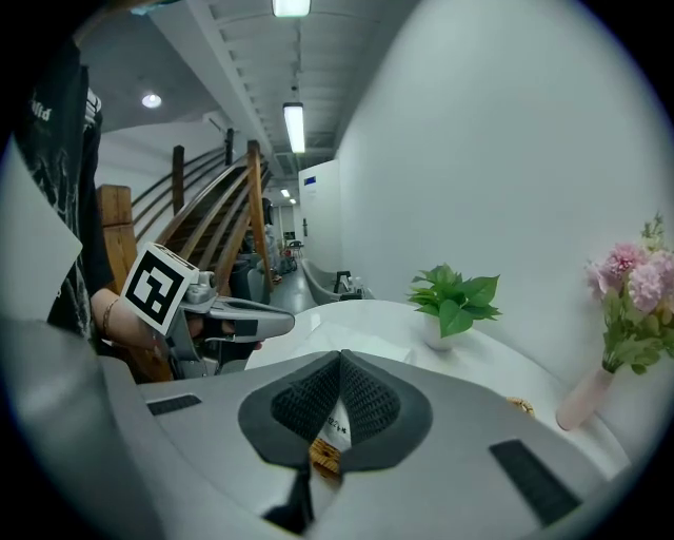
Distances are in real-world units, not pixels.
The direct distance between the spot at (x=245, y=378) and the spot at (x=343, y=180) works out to two hundred forty-three centimetres.
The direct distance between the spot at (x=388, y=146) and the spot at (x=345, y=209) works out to one hundred thirty-four centimetres.
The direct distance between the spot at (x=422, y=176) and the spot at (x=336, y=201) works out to two hundred six centimetres.
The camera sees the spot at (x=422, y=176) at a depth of fifty-eight centimetres.
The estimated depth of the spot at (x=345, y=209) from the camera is two hundred twelve centimetres.
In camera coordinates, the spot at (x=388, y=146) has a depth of eighty centimetres.
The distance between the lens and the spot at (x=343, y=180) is two hundred eight centimetres.
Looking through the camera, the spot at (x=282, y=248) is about four hundred eight centimetres away.
